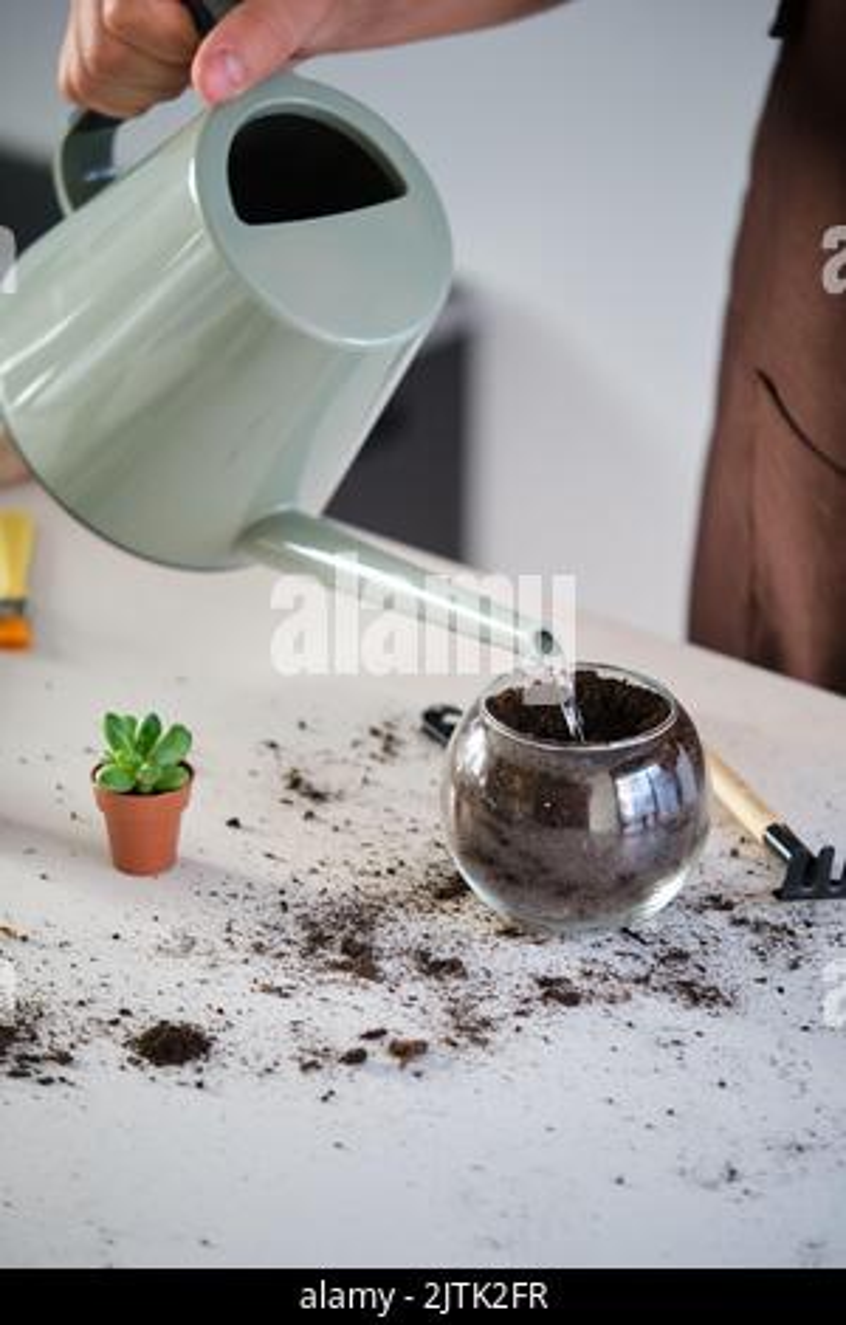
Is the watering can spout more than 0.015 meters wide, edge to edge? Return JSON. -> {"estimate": true}
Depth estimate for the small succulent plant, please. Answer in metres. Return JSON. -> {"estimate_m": 1.39}
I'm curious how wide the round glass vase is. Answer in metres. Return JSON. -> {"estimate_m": 0.12}
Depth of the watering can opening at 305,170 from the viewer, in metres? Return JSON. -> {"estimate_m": 1.37}
